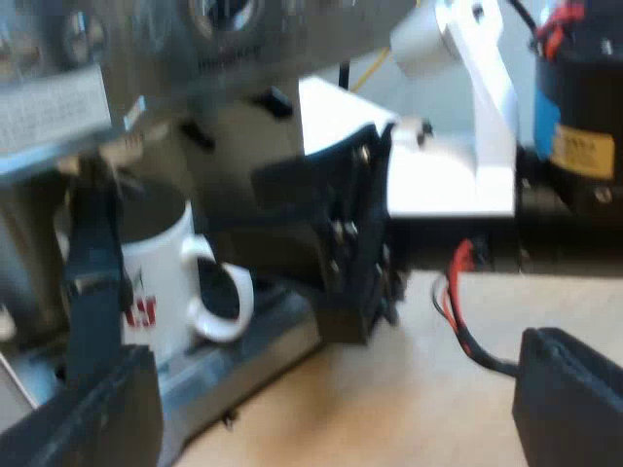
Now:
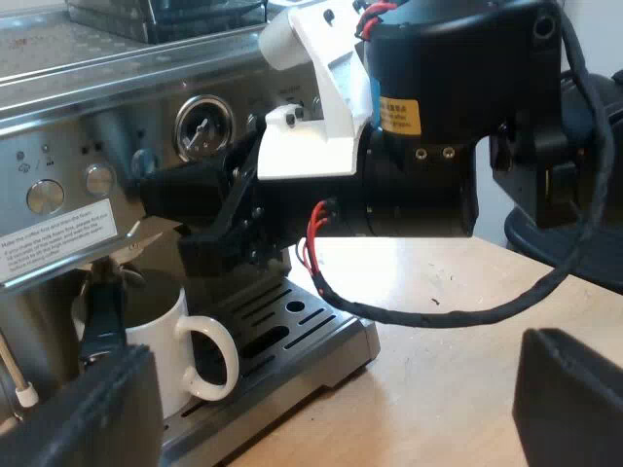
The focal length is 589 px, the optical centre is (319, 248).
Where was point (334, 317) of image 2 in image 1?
hidden
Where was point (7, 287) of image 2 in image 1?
out of view
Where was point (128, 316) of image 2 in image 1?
[123, 232]
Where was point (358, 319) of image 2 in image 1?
hidden
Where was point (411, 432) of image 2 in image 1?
[443, 387]
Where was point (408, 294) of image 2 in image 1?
hidden
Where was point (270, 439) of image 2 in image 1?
[282, 384]
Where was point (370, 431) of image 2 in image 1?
[396, 383]
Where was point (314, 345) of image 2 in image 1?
hidden
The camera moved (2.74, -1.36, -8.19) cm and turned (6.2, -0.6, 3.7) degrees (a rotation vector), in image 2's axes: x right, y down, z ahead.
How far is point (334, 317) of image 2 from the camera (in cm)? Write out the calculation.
In image 1: hidden, so can't triangulate
Depth by eye ~ 56.8 cm
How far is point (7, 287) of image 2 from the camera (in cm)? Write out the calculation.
In image 1: out of view, so can't triangulate
Depth by eye ~ 31.4 cm
